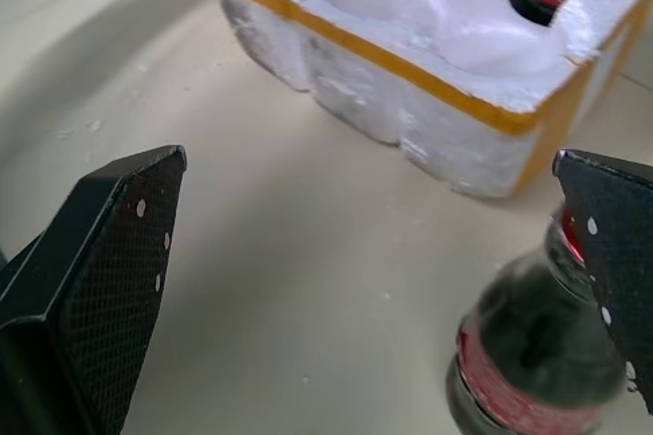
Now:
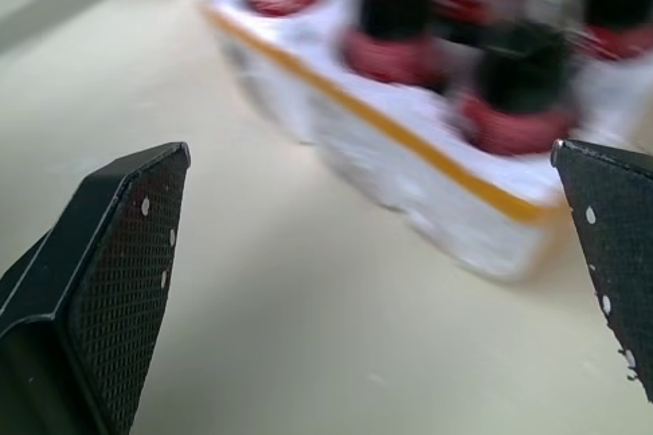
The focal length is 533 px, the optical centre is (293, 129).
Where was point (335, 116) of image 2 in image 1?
[333, 56]
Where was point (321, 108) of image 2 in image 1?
[320, 50]
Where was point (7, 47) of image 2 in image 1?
out of view
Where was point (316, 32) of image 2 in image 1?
out of view
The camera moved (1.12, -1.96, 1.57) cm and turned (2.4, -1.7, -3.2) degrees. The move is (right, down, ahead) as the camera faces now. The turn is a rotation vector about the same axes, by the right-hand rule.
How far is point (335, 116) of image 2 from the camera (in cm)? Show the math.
Same point in image 1: (333, 56)
Lens distortion: small
Corrected for the turn = (333, 56) rotated by (-2.4, 1.7, 3.2) degrees = (352, 81)
Disparity in y = 81 - 116 = -35 px
Pixels from centre = 81 - 129 = -48 px
Depth = (focal length × move down - pixels from centre × move ahead) / disparity = (533 × (-1.96) - (-48) × 1.57) / (-35) = (-1044.68 - (-75.36)) / (-35) = -969.32 / (-35) = 27.7 cm
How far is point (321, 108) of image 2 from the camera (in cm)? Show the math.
Same point in image 1: (320, 50)
Lens distortion: small
Corrected for the turn = (320, 50) rotated by (-2.4, 1.7, 3.2) degrees = (339, 75)
Disparity in y = 75 - 108 = -33 px
Pixels from centre = 75 - 129 = -54 px
Depth = (focal length × move down - pixels from centre × move ahead) / disparity = (533 × (-1.96) - (-54) × 1.57) / (-33) = (-1044.68 - (-84.78)) / (-33) = -959.9 / (-33) = 29.1 cm
